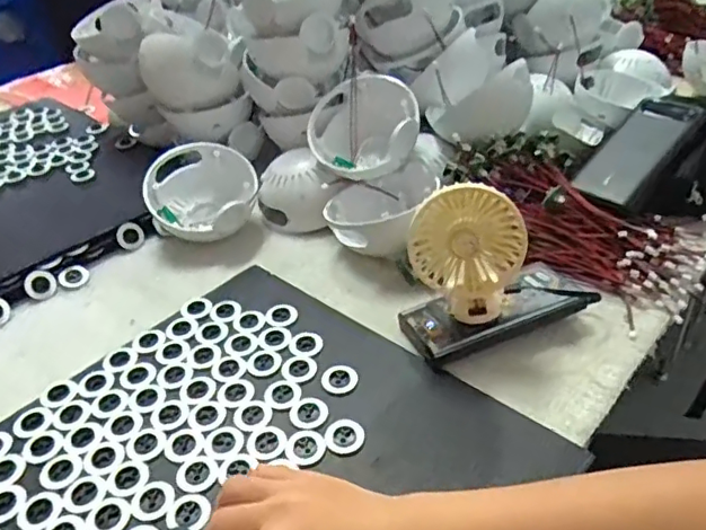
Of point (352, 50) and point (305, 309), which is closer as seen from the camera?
point (305, 309)

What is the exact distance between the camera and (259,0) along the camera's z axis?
634mm

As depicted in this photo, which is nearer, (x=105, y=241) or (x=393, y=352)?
(x=393, y=352)

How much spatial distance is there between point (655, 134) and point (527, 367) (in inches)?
13.86

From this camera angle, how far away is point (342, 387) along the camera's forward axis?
0.493 meters

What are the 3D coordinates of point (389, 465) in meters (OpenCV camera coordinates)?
(0.026, 0.140, 0.439)

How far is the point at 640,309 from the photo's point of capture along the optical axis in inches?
22.18

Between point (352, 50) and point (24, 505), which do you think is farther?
point (352, 50)

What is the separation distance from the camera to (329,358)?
1.713ft

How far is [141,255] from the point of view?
0.665 m

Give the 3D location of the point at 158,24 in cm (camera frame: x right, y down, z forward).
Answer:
(-21.8, -27.0, 70.6)

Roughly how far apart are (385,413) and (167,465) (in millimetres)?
160

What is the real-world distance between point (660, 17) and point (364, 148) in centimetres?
64.6

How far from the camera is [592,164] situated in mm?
722

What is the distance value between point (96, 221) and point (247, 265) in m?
0.185

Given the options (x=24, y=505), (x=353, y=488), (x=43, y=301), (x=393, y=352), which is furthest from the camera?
(x=43, y=301)

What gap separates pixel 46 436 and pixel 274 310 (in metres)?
0.206

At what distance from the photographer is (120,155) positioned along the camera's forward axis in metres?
0.805

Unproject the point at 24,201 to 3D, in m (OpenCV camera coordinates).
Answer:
(-0.383, -0.074, 0.733)

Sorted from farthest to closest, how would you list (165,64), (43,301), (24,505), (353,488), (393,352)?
(165,64)
(43,301)
(393,352)
(24,505)
(353,488)

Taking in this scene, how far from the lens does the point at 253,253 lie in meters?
0.656

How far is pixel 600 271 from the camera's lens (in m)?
0.591

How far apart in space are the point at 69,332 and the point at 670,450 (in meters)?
0.951
